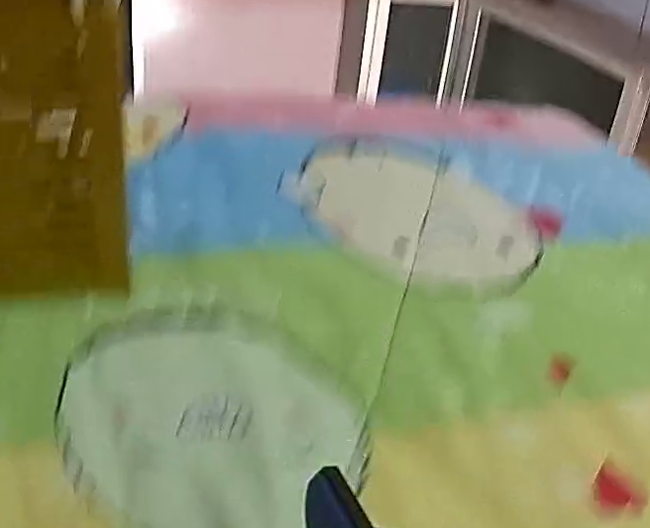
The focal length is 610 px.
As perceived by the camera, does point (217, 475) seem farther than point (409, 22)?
No

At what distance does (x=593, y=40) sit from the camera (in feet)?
4.10

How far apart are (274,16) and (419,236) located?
1096mm

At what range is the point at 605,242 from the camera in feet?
1.19

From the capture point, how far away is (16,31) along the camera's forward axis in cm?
18.7

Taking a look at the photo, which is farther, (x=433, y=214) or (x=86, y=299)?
(x=433, y=214)

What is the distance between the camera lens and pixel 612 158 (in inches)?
18.27

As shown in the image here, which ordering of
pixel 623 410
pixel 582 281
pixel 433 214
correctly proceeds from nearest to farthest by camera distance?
pixel 623 410 < pixel 582 281 < pixel 433 214

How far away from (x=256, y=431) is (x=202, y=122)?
0.824ft

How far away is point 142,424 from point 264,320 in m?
0.08

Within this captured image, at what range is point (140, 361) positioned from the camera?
0.23m

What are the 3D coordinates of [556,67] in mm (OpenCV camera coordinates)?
(590, -470, 1369)

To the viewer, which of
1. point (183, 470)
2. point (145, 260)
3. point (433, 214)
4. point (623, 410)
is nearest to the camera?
point (183, 470)

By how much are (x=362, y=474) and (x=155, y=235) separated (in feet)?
0.54

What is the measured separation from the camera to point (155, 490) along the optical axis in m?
0.19

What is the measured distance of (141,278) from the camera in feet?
0.90

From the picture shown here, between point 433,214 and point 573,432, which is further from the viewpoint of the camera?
point 433,214

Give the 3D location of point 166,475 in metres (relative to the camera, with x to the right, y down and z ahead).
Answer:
(-0.051, 0.072, 0.192)

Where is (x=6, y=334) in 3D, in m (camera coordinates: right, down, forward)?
(-0.132, 0.029, 0.228)

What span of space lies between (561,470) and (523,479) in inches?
0.74

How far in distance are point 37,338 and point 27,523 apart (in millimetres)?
88

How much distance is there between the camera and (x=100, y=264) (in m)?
0.25

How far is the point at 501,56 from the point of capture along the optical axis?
58.55 inches
